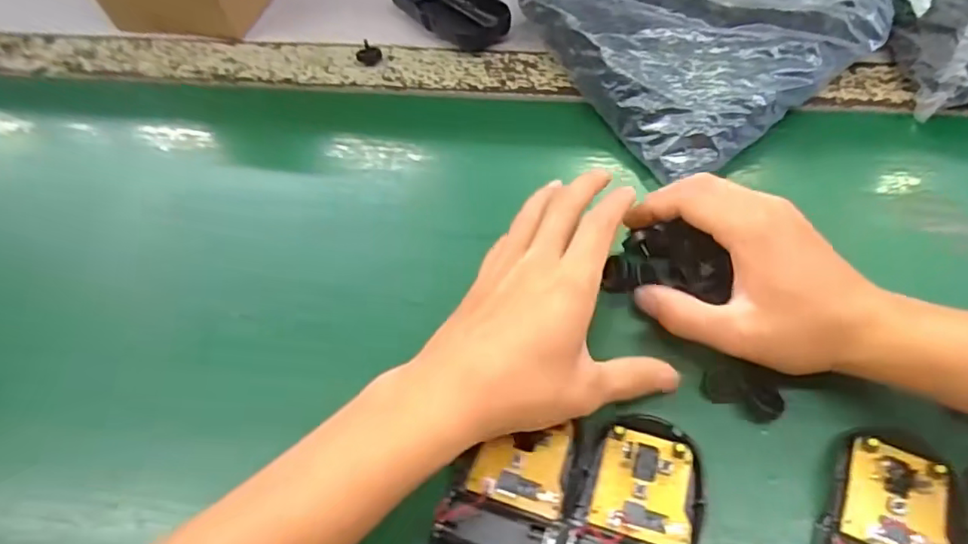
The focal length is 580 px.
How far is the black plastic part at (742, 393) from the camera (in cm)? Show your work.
Edges: (703, 372), (785, 407)
True span ~ 4.6 cm
Span in the image = sqrt((785 - 703)**2 + (407 - 372)**2) = 89 px
Distance = focal length * true span / span in the image = 580 * 4.6 / 89 = 30.0 cm
